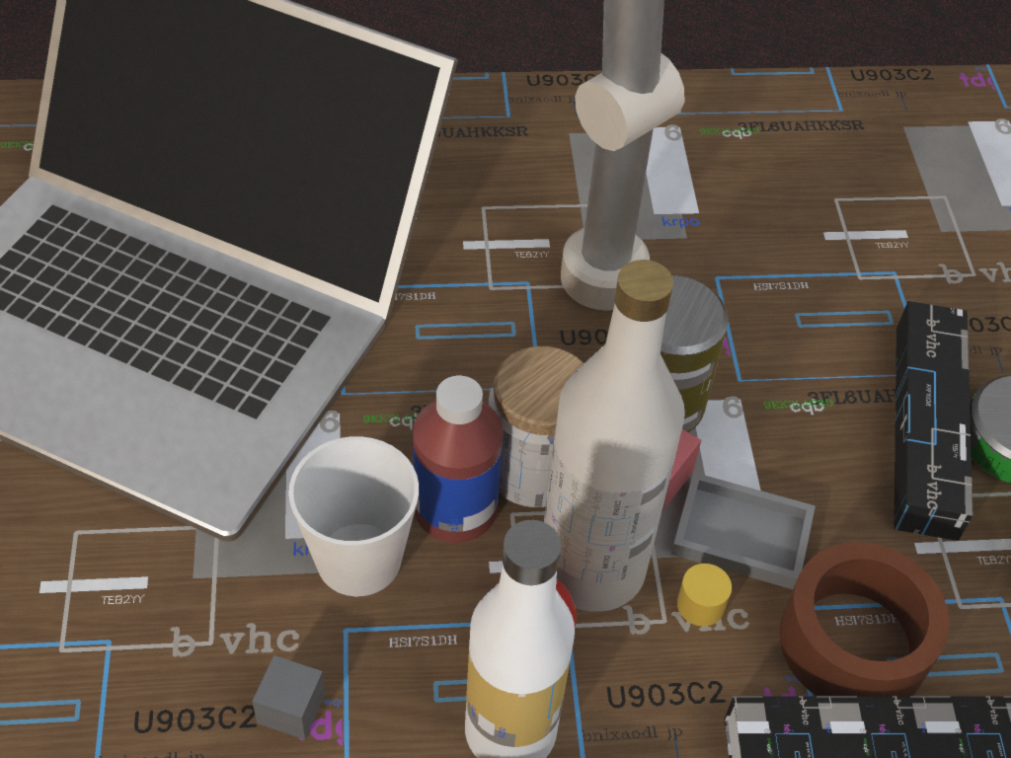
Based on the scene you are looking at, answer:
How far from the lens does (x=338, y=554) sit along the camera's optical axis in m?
0.92

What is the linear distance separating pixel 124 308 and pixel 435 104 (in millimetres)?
292

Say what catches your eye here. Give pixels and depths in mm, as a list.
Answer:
- block (289,697): 894 mm

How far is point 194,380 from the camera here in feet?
3.51

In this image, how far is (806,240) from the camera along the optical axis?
1206 mm

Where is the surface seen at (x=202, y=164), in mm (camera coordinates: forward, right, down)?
(1135, -242, -172)

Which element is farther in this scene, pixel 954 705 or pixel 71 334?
pixel 71 334

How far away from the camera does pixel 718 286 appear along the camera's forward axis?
1169 mm

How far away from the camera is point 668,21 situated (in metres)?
2.83

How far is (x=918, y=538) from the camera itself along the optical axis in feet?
3.37

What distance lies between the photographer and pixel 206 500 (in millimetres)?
1006

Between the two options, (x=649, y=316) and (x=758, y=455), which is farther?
(x=758, y=455)

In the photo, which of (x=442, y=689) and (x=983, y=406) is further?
(x=983, y=406)

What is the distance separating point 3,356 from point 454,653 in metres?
0.42

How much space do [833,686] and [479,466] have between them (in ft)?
0.90

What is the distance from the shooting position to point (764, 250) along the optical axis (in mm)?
1197

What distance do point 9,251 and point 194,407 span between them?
0.737ft

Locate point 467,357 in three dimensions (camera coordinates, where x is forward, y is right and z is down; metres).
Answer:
(1.111, -0.030, -0.017)
